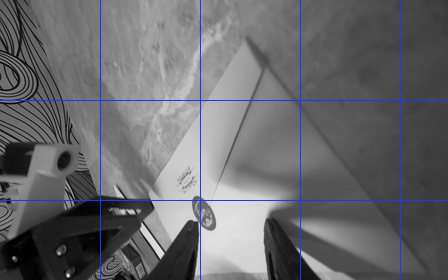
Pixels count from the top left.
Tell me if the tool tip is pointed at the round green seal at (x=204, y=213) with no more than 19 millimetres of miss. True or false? False.
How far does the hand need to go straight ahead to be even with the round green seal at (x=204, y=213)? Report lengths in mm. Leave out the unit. 34
